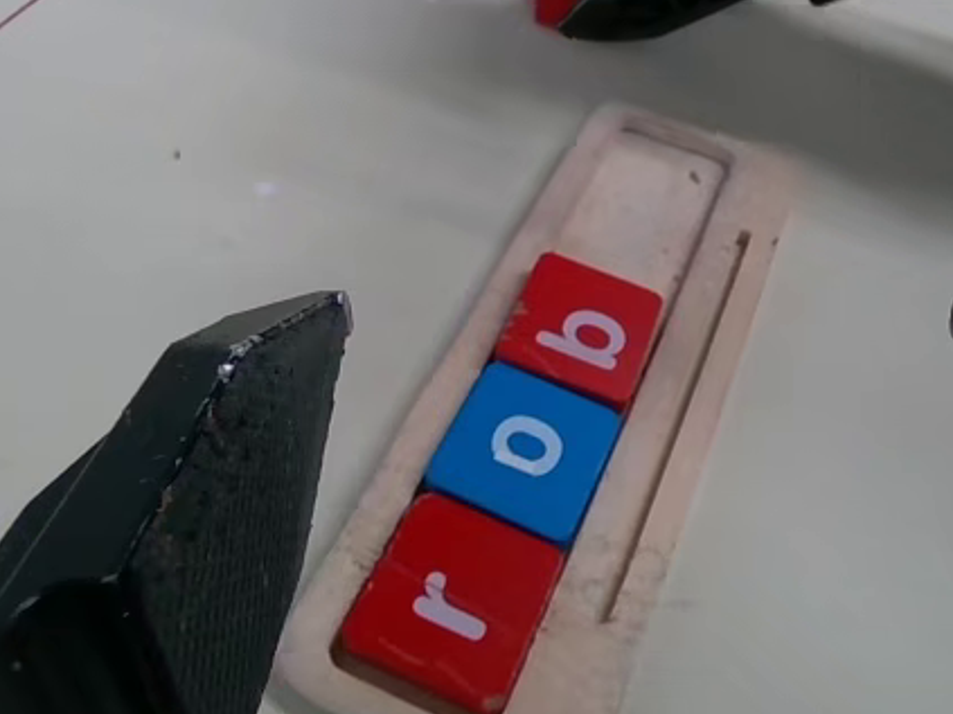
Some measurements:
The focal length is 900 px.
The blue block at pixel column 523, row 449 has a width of 3.1 centimeters.
